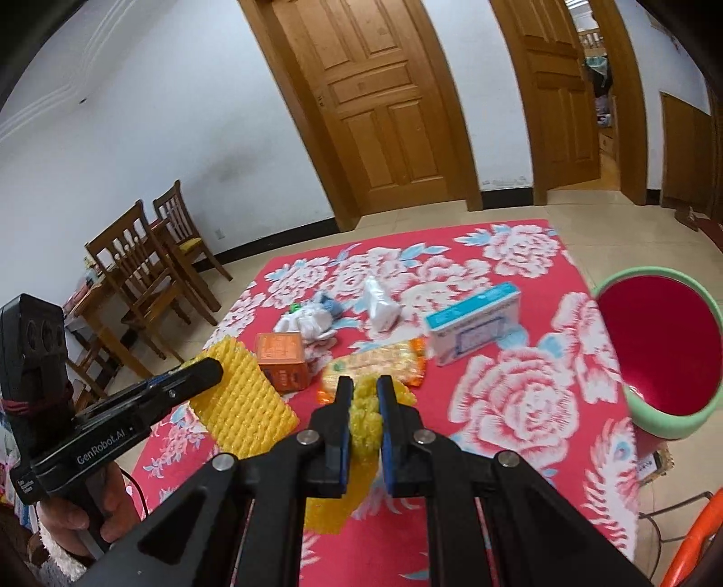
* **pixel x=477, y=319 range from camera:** 0.219 m
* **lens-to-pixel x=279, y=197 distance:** 1.787 m
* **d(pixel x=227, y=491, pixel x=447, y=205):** 1.911 m
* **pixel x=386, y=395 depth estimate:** 0.097 m
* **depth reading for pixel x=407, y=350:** 0.250 m
